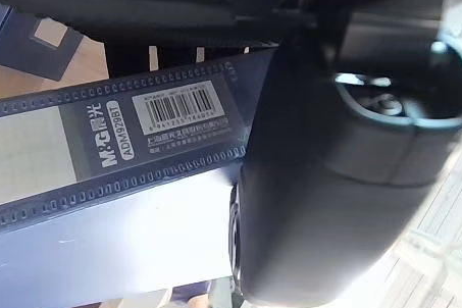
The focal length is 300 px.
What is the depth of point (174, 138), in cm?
8.3
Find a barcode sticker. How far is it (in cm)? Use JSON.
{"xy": [175, 107], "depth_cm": 8.6}
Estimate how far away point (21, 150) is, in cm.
7.8
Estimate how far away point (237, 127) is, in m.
0.09
